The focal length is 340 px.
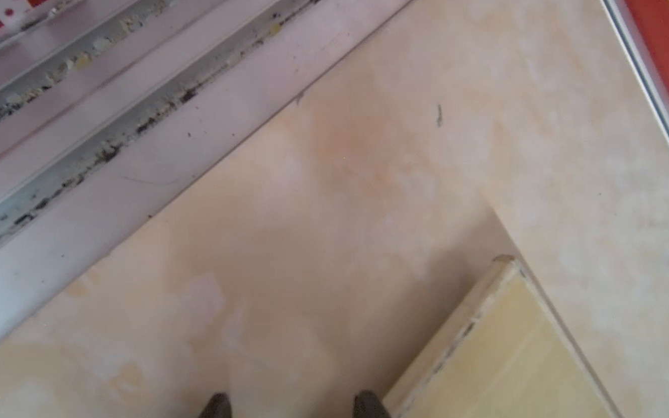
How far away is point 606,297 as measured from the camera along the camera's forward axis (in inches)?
6.43

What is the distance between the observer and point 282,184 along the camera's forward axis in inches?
4.08

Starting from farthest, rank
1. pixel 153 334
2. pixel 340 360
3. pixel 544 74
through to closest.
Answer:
pixel 544 74, pixel 340 360, pixel 153 334

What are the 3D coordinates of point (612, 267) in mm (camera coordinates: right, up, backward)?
(120, -25, -166)

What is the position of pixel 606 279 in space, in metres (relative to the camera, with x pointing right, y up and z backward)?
(0.117, -0.029, -0.164)

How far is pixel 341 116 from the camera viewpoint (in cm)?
11.4

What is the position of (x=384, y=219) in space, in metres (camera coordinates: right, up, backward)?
(0.016, -0.003, -0.118)

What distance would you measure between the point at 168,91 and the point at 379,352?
109 mm

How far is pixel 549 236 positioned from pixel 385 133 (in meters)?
0.08

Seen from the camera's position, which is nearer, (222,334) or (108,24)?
(222,334)

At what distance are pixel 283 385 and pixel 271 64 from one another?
0.330ft

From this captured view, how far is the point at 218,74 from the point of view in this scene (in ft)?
0.39

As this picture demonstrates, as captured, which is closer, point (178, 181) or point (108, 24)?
point (178, 181)

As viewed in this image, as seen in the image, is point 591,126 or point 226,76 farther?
point 591,126

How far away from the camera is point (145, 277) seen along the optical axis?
8.5 cm

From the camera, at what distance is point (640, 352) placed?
0.564ft

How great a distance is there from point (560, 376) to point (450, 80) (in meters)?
0.11

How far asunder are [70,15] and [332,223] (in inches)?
4.95

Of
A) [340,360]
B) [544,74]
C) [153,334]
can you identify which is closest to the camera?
[153,334]

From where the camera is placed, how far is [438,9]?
132mm

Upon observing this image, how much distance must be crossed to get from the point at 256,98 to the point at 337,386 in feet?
0.31

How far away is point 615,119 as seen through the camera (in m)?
0.17

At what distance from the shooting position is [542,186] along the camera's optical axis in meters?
0.15
